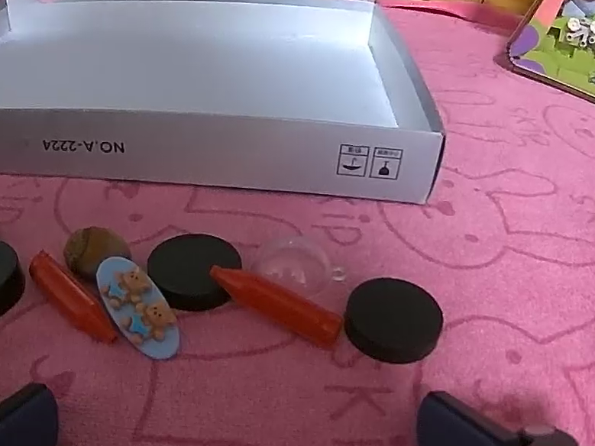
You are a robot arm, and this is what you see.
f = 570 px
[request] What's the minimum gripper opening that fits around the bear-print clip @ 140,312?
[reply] I'd say 17mm.
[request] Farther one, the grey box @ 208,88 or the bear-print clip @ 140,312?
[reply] The more distant is the grey box.
